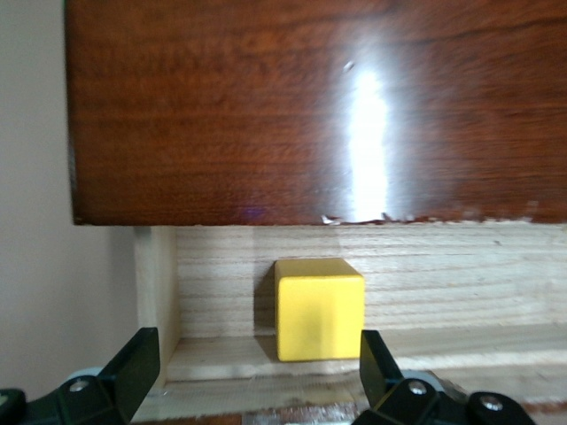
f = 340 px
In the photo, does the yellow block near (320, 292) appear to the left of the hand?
No
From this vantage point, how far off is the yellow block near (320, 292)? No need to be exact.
19 cm
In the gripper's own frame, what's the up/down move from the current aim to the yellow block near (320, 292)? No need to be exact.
1 cm up
